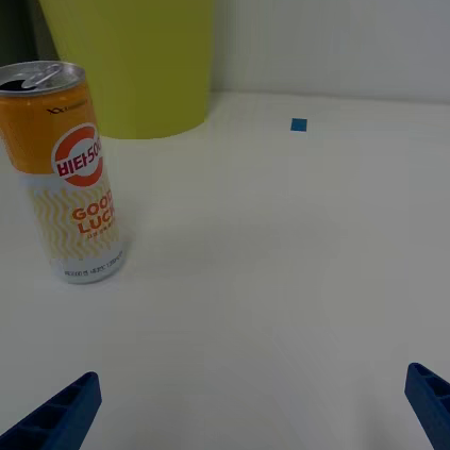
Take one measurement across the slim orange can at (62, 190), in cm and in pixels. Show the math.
Real size ≈ 13.7 cm
Edges: (33, 62), (83, 283)
Apparent size = √((83 − 33)² + (283 − 62)²) = 227 px
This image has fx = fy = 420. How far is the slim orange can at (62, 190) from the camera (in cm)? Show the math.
Distance from the camera = focal length × real size / apparent size = 420 × 13.7 / 227 = 25.3 cm
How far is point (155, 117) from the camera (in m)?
0.455
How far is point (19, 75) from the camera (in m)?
0.224
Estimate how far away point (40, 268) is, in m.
0.299
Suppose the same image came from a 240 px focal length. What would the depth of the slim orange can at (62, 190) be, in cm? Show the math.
Distance from the camera = focal length × real size / apparent size = 240 × 13.7 / 227 = 14.5 cm
